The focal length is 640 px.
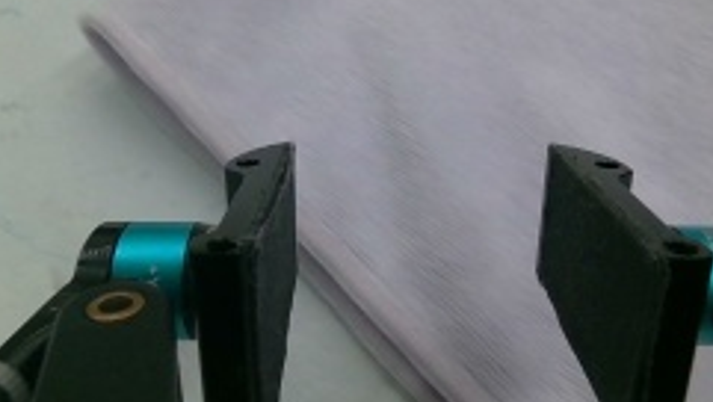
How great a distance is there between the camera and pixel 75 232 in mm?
151

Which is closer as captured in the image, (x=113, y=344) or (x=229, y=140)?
(x=113, y=344)

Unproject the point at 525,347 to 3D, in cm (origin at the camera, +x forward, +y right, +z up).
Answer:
(14.0, 3.6, -3.1)

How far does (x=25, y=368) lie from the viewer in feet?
0.223

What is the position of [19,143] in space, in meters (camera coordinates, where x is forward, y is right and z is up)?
(0.162, -0.086, 0.015)

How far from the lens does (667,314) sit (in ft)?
0.234

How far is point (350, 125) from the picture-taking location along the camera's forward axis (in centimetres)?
16.5

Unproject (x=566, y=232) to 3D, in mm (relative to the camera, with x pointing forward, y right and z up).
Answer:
(96, 31, -5)

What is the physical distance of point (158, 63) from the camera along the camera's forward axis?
6.64 inches

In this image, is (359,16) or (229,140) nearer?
(229,140)

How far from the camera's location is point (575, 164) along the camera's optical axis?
0.313 feet

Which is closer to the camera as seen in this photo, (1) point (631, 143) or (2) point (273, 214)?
(2) point (273, 214)

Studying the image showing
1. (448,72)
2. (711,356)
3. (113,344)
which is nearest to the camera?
(113,344)

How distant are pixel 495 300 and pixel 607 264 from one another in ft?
0.209

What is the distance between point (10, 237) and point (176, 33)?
0.222 ft

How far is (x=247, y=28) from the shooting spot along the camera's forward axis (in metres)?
0.180

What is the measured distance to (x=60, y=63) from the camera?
6.86 inches

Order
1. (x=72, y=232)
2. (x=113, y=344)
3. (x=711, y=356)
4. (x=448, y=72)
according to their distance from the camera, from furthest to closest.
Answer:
(x=448, y=72), (x=72, y=232), (x=711, y=356), (x=113, y=344)

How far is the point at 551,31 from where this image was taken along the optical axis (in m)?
0.180

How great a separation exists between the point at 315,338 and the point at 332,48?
0.264 feet

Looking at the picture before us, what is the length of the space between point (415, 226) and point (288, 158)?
0.196ft

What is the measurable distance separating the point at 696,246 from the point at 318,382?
0.281 ft

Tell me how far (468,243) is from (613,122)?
2.09 inches
